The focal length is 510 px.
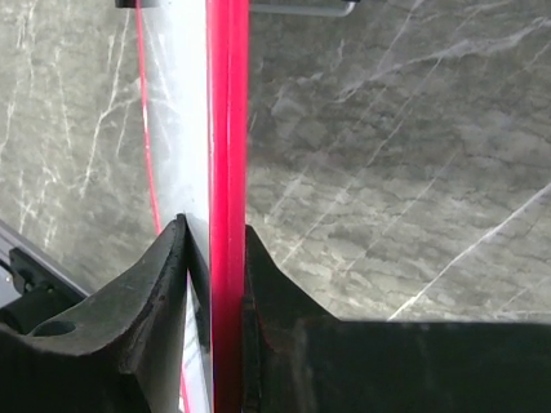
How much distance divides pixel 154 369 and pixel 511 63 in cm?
23.1

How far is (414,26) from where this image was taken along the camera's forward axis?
263 mm

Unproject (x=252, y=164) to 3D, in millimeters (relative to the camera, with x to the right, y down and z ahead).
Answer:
(-17, -30, 359)

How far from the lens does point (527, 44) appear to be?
239 mm

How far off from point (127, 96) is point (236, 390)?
34.6cm

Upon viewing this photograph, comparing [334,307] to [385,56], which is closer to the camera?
[385,56]

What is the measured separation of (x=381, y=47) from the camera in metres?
0.277

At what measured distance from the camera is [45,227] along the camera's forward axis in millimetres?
575

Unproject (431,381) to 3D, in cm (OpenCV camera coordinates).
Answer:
(1.0, 1.1, 3.3)

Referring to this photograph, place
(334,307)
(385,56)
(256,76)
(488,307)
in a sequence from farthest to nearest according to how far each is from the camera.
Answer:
(334,307) > (256,76) > (488,307) > (385,56)

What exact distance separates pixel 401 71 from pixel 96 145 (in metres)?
0.299

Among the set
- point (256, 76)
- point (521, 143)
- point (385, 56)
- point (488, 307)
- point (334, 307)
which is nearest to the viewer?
point (521, 143)

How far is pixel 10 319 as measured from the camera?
0.548 meters

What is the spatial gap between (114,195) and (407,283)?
0.924 feet

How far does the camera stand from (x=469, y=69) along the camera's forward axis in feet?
0.842

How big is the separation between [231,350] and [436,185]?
0.700ft

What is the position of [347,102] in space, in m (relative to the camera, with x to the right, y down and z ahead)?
(0.042, -0.062, 0.300)

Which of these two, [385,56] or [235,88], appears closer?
[235,88]

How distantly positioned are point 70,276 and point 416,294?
418mm

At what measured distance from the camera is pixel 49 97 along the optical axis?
18.63 inches

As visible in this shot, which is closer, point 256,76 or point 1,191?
point 256,76

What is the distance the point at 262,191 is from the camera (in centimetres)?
36.4

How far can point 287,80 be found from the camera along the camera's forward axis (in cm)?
31.8
